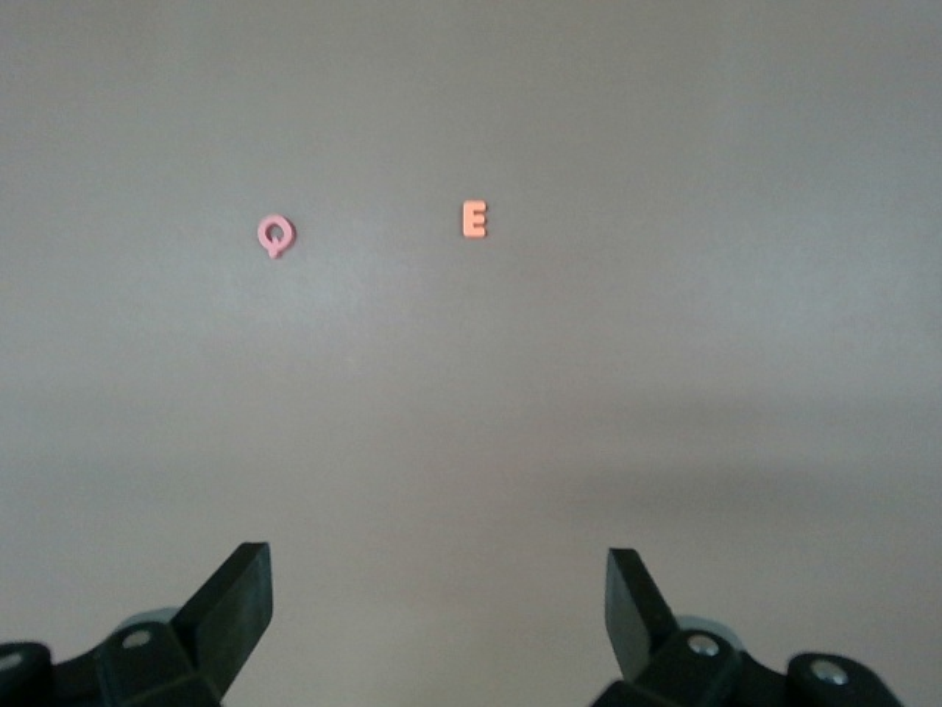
what sideways move puts the gripper in line with the orange letter?
right 1.0 centimetres
Forward distance along the gripper's axis, fingertips to the orange letter?
38.6 centimetres
wrist view, how much up or down to line the jaws with the orange letter?
up 16.9 centimetres
